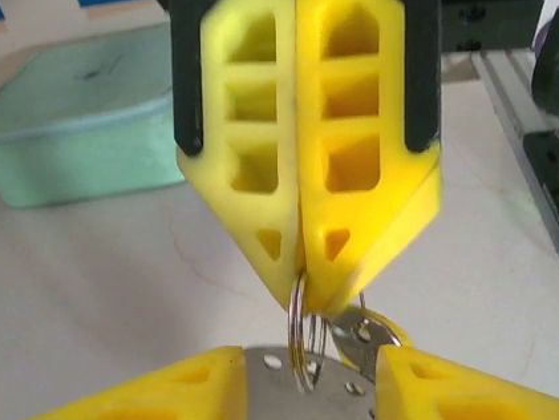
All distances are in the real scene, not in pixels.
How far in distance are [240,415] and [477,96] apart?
1.760 feet

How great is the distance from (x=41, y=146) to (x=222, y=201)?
0.45 m

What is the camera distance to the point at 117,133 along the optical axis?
48.3 centimetres

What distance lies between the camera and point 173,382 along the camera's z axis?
0.08m

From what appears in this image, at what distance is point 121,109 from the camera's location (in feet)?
1.56

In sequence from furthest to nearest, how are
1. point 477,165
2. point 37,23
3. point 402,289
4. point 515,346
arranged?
point 37,23
point 477,165
point 402,289
point 515,346

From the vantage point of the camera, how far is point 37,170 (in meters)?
0.51

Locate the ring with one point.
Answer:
[304,346]

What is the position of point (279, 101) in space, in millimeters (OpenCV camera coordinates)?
(0, -20, 94)

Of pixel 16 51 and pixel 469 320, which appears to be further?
pixel 16 51

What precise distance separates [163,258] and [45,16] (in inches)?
17.53

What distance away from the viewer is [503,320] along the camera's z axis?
326mm

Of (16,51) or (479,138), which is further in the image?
(16,51)

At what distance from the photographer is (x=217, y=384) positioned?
0.08 metres

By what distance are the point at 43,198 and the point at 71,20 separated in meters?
0.29

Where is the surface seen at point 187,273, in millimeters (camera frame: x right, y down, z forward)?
(-72, 49, 420)

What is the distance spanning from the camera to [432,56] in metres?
0.09

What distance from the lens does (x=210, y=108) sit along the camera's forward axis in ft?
0.32
